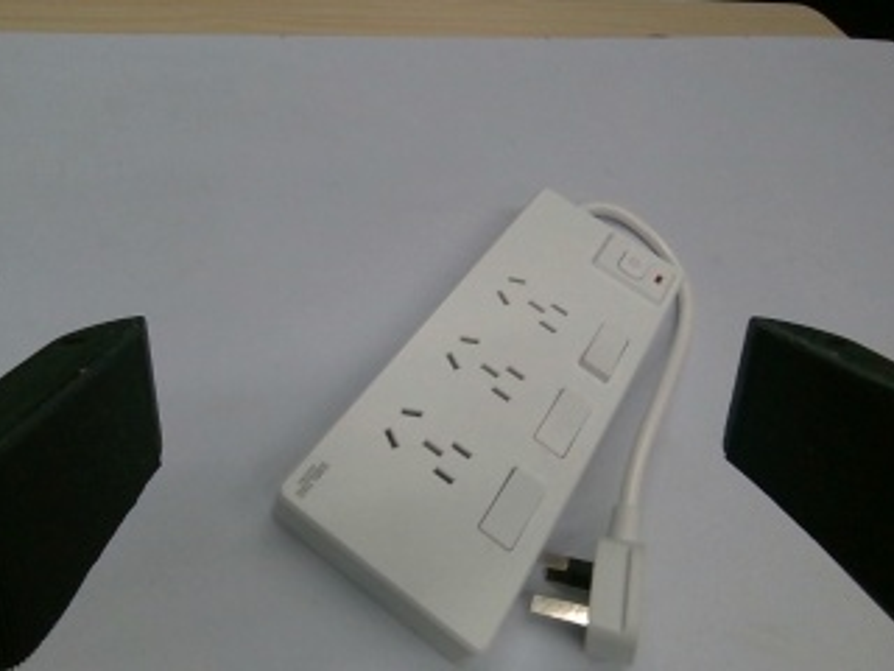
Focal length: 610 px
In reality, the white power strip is 8.4 cm wide.
